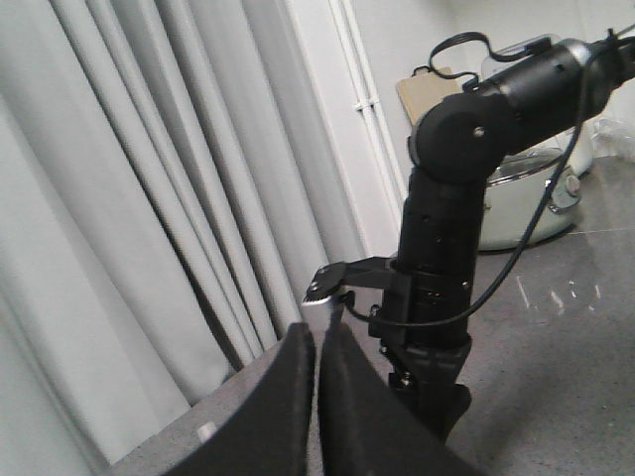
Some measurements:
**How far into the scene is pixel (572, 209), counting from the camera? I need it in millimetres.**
Somewhere near 842 millimetres.

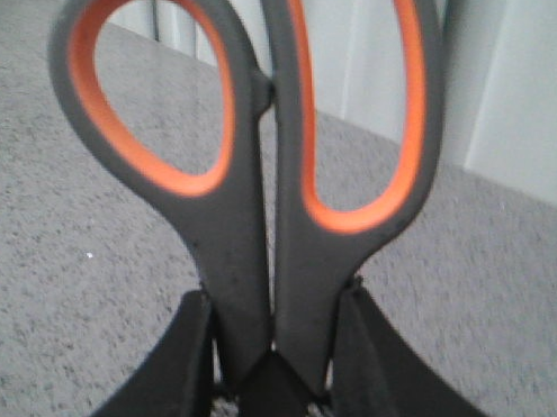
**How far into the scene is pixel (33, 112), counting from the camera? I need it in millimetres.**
Somewhere near 468 millimetres.

